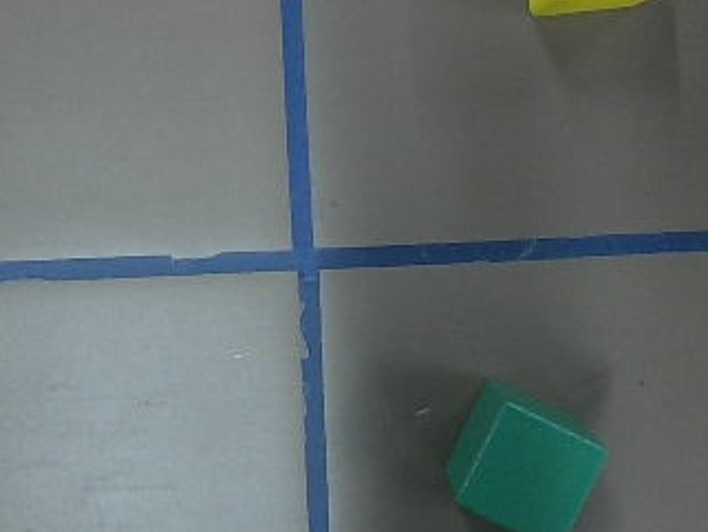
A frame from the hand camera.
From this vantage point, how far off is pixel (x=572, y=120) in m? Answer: 0.476 m.
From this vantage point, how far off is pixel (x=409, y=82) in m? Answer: 0.473 m.
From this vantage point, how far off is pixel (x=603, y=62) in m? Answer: 0.474 m.
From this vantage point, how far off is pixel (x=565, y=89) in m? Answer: 0.475 m.
